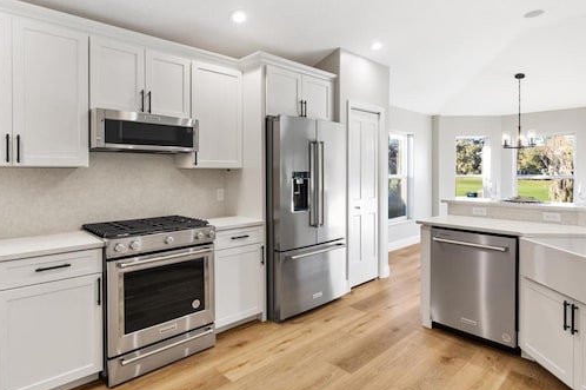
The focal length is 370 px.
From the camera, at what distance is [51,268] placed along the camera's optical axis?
2110 mm

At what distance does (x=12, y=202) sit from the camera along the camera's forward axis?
8.01 feet

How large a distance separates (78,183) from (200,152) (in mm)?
982

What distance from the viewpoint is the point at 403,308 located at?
3764mm

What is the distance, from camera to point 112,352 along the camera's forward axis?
235 centimetres

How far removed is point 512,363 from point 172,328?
2.43m

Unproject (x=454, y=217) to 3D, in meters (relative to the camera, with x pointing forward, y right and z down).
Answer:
(3.50, 1.50, 0.20)

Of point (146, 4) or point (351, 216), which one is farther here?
point (351, 216)

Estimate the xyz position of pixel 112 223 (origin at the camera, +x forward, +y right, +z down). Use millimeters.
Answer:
(2794, -1409, 217)

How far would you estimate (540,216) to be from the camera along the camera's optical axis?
3.11m

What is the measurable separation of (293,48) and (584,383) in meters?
3.50

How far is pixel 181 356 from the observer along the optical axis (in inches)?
106

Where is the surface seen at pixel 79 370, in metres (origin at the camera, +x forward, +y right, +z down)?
(2.27, -1.33, 1.09)

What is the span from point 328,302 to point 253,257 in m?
1.07

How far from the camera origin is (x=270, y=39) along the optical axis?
358 cm

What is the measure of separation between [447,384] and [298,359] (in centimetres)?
99

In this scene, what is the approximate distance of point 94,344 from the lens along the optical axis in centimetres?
233

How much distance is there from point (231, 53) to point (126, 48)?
1267 mm

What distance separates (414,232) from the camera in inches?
266

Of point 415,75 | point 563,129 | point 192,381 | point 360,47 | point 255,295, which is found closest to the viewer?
point 192,381

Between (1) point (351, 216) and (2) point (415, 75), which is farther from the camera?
(2) point (415, 75)

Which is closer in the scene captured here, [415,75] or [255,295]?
[255,295]

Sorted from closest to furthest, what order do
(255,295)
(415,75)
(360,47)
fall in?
(255,295) → (360,47) → (415,75)
